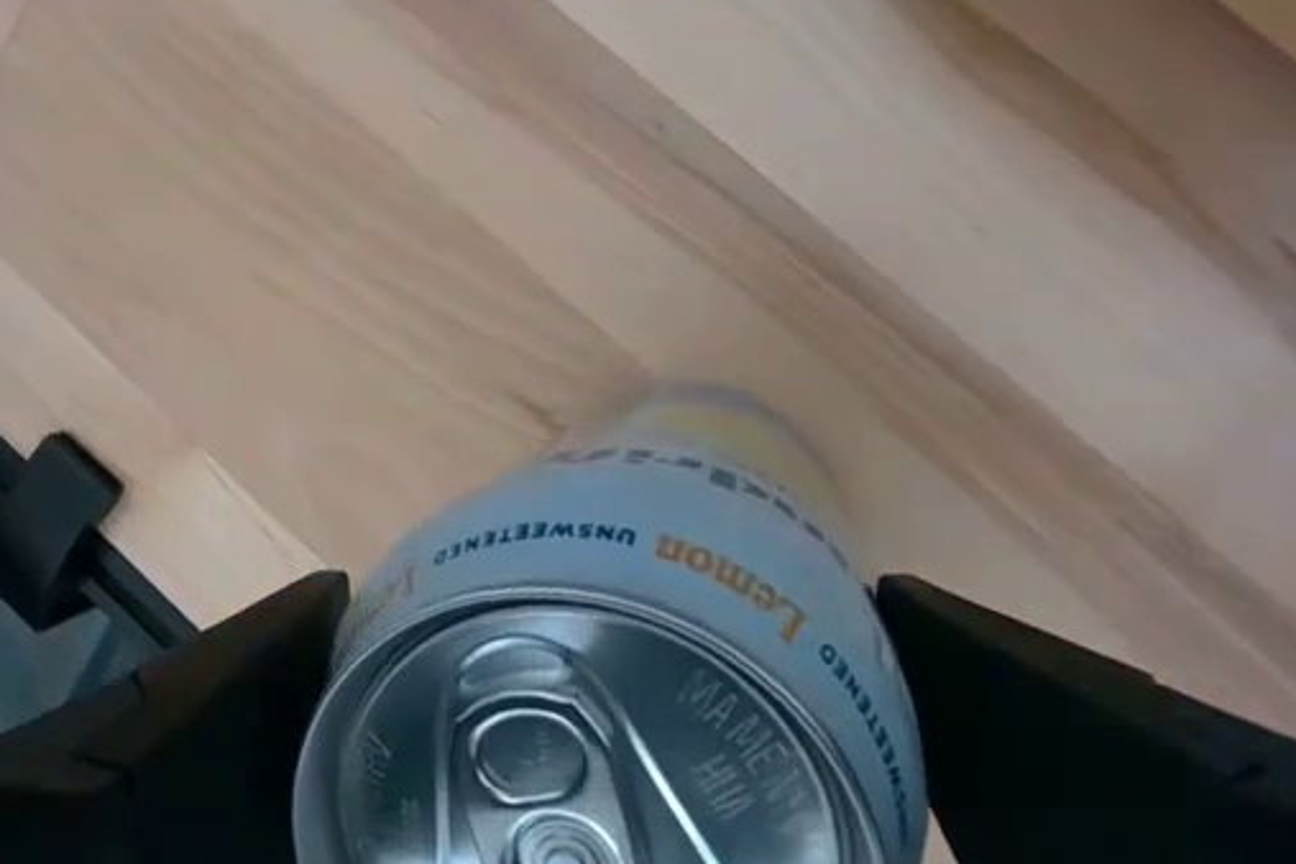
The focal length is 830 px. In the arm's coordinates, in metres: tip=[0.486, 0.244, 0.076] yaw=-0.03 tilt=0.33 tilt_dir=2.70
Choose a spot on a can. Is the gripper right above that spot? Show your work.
Can: at (614, 729)
Where the gripper would land: (611, 597)
Gap right in the image ≈ 0.008 m
Gap up in the image ≈ 0.001 m
Image right, in the arm's axes = (cos(yaw), sin(yaw)) = (cos(-0.03), sin(-0.03)) = (1.000, -0.030)
Image up, in the arm's axes = (-sin(yaw), cos(yaw)) = (0.030, 1.000)
Move = gap right × image right + gap up × image up = 0.008 × (1.000, -0.030) + 0.001 × (0.030, 1.000) = (0.008, 0.001) m
Target = tip + move = (0.486, 0.244) + (0.008, 0.001) = (0.494, 0.245) m
Length of the move = √(0.008² + 0.001²) = 0.008 m
Lined up (within 0.02 m)? 0.008 < 0.02, so yes
